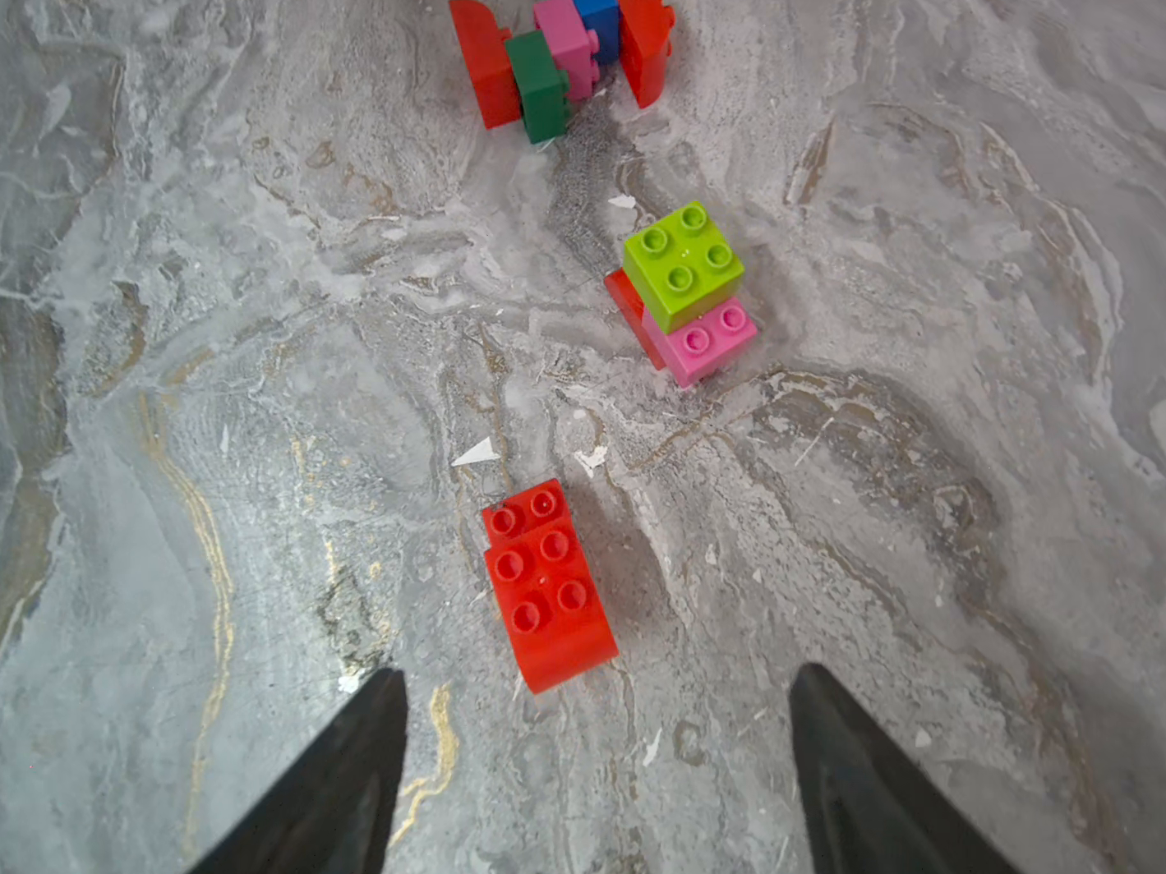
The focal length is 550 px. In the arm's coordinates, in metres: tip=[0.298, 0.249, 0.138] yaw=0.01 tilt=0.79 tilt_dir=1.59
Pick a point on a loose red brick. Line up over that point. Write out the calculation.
Loose red brick: at (546, 581)
Going straight down, the gripper lands at: (609, 644)
Error right in the picture ≈ -0.021 m
Error up in the picture ≈ 0.018 m
Picture right, in the arm's axes = (cos(yaw), sin(yaw)) = (cos(0.01), sin(0.01)) = (1.000, 0.010)
Picture up, in the arm's axes = (-sin(yaw), cos(yaw)) = (-0.010, 1.000)
Move = error right × picture right + error up × picture up = -0.021 × (1.000, 0.010) + 0.018 × (-0.010, 1.000) = (-0.021, 0.018) m
Goal = tip + move = (0.298, 0.249) + (-0.021, 0.018) = (0.277, 0.267) m
Length of the move = √((-0.021)² + 0.018²) = 0.028 m
Lined up before moving (within 0.02 m)? 0.028 ≥ 0.02, so no
